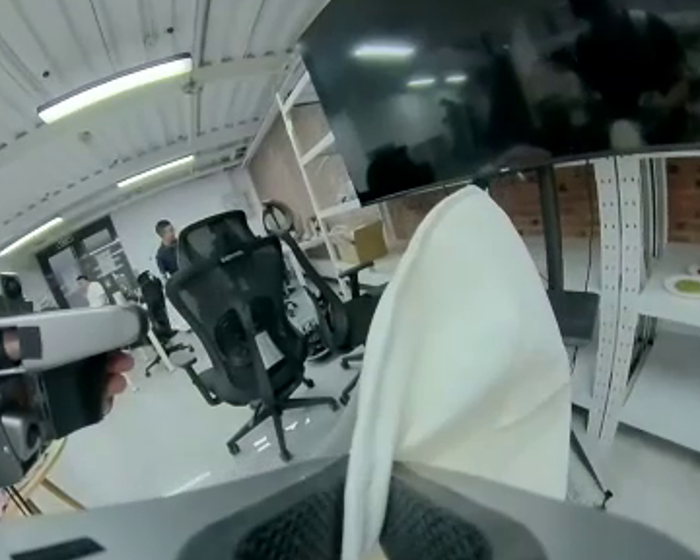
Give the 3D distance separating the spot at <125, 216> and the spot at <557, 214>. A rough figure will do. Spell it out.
six hundred eight centimetres

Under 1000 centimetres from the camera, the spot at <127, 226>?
yes

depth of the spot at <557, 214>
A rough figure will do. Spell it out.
seventy-one centimetres

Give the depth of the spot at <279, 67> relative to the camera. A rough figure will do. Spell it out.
two hundred eighty-eight centimetres

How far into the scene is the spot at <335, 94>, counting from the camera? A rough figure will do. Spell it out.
ninety-nine centimetres

